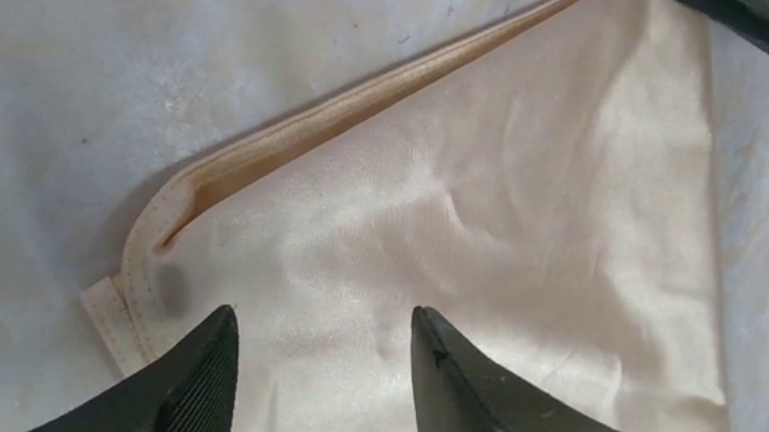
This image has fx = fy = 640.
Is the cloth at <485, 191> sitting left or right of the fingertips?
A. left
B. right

B

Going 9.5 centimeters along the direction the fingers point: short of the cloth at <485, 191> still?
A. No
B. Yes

A

